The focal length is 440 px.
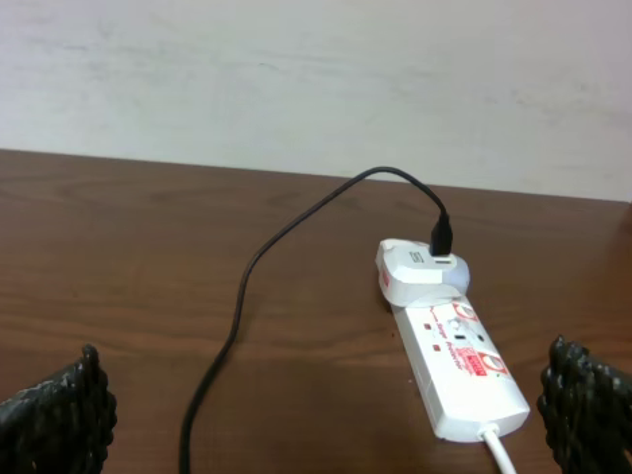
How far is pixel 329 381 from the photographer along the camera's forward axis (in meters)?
0.31

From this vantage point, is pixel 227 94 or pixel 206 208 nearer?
pixel 206 208

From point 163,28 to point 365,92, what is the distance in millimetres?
257

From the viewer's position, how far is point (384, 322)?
1.195 feet

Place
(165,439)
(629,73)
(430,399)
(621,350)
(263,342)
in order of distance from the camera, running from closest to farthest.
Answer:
(165,439) → (430,399) → (263,342) → (621,350) → (629,73)

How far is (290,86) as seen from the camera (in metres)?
0.56

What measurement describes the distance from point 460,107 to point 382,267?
1.082 ft

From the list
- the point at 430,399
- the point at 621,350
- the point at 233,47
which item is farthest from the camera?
the point at 233,47

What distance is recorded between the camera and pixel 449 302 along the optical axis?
343mm

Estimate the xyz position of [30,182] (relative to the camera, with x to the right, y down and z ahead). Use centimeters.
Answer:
(-33.4, -6.4, 50.9)

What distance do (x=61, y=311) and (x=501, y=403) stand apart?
0.32 metres

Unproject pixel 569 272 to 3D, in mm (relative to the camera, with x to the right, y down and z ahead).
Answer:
(272, 38, 466)

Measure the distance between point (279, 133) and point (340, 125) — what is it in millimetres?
82

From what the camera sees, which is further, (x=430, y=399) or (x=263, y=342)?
(x=263, y=342)

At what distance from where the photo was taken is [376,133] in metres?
0.60

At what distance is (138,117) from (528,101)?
520 mm

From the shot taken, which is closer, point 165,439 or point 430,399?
point 165,439

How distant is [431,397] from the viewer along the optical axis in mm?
289

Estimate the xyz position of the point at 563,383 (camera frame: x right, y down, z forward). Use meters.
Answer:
(0.049, 0.029, 0.085)

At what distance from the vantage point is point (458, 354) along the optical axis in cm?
30.3

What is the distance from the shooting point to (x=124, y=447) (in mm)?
249

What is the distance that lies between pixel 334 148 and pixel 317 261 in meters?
0.23

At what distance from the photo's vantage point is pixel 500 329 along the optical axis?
0.38 m
